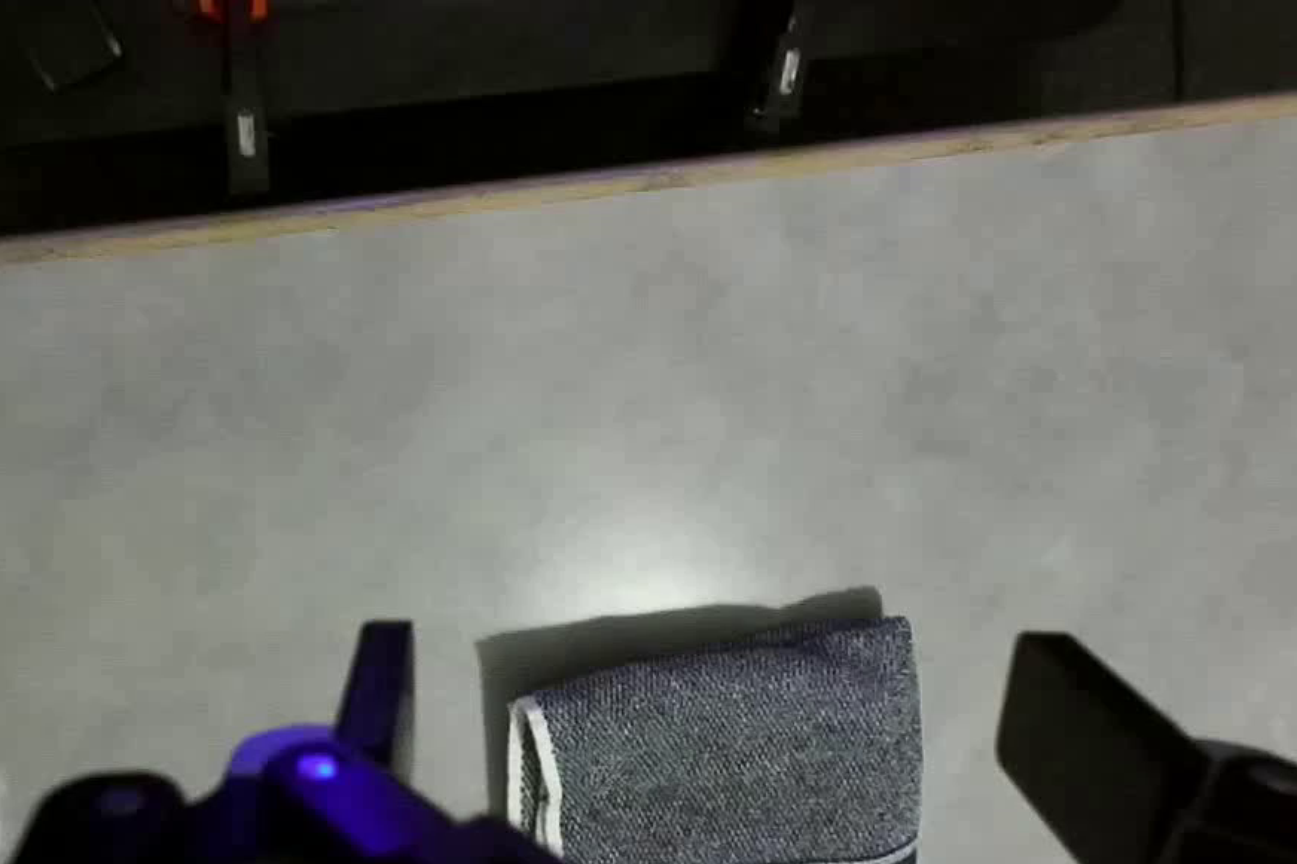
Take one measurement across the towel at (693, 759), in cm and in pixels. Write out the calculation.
True span ≈ 20.8 cm
Edge pixels: (509, 759), (919, 759)
Span in pixels = 919 - 509 = 410 px
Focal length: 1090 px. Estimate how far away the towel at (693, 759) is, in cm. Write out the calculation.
Distance = focal length × true span / span in pixels = 1090 × 20.8 / 410 = 55.3 cm
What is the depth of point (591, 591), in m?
0.55
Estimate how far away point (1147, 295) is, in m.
0.56
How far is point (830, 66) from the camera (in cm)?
55.6
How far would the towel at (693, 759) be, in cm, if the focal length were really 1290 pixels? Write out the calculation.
Distance = focal length × true span / span in pixels = 1290 × 20.8 / 410 = 65.4 cm
